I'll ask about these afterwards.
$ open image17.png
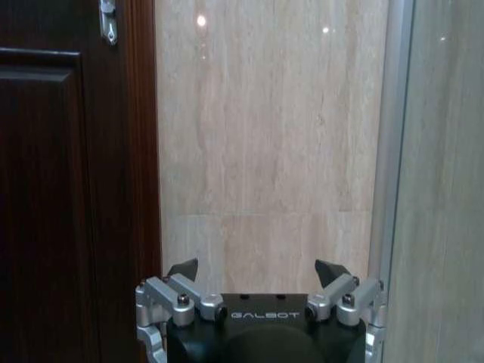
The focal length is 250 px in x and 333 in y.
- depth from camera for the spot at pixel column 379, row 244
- Around 58.7 cm
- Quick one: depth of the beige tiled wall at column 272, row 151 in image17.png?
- Around 54.7 cm
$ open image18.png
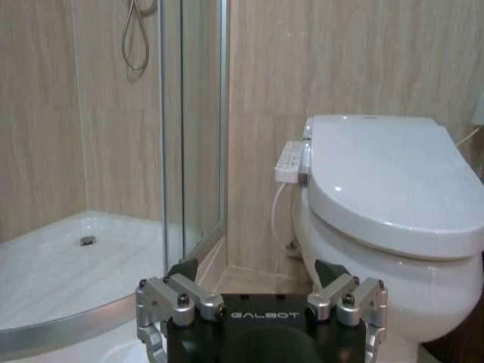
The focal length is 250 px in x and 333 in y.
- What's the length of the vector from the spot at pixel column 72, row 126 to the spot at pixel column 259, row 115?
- Around 98.9 cm
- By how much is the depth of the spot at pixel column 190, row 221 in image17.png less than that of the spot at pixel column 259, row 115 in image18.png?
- 52.7 cm
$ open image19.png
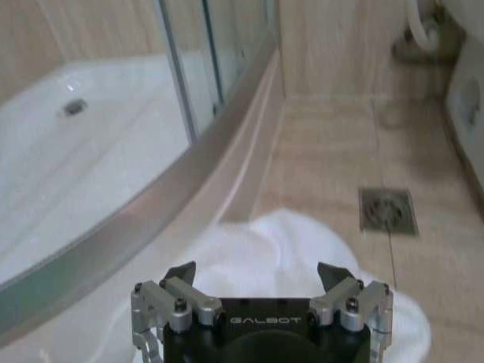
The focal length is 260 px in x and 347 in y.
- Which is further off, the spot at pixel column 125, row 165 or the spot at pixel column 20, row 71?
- The spot at pixel column 20, row 71
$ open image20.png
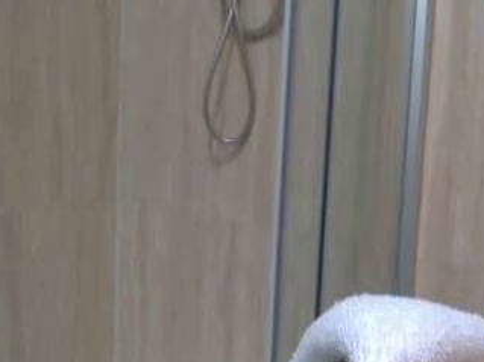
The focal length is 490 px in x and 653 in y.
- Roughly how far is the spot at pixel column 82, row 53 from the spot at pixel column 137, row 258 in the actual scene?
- Around 40.4 cm
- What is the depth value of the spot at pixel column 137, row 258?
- Around 133.7 cm
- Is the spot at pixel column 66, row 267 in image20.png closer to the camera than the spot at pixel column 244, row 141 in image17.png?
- No
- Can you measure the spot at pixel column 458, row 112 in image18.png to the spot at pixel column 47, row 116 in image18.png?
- Around 174.0 cm
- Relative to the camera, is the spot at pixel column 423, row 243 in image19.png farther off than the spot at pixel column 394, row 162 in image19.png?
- No
